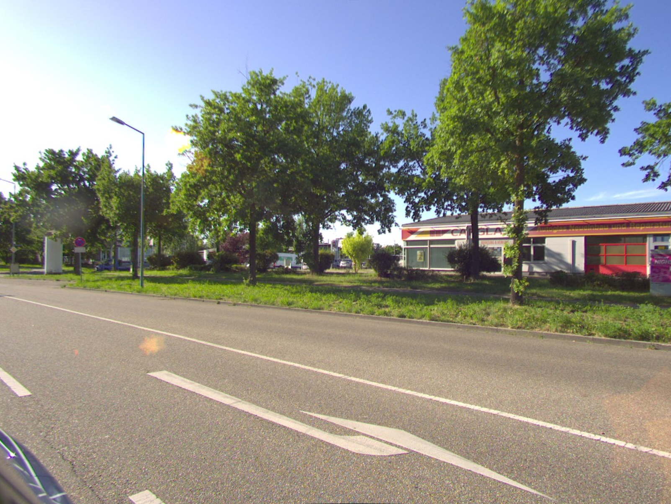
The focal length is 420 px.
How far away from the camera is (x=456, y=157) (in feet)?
40.7

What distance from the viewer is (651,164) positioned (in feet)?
52.0

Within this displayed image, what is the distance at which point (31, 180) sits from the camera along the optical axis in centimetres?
3180

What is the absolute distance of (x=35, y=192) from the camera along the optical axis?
105 ft

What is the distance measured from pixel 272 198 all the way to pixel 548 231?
2147cm

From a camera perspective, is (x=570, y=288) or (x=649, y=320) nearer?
(x=649, y=320)

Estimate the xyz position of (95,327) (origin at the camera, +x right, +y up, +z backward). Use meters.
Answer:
(-5.57, -1.71, -10.03)

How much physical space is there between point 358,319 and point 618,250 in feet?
75.0

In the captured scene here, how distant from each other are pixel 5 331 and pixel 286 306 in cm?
758

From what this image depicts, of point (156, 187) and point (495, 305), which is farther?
point (156, 187)

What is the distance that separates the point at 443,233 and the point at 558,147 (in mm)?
24191

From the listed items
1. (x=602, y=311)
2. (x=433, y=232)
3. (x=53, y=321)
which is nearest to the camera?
(x=602, y=311)

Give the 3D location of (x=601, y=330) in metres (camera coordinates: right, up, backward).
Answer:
(5.67, -1.62, -8.64)

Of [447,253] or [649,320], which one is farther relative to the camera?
[447,253]

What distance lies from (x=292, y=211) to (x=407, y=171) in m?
7.92

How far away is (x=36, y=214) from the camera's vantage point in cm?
3226

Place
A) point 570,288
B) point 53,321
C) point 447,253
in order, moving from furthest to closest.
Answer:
point 447,253
point 570,288
point 53,321

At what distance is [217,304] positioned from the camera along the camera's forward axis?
16.6 metres

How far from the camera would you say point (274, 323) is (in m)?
11.2

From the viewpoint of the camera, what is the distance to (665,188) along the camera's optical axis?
14.9m

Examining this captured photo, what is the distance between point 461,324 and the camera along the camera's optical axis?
10460 millimetres

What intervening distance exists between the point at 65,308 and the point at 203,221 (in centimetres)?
665

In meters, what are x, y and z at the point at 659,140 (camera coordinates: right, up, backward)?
(13.28, 4.42, -16.51)
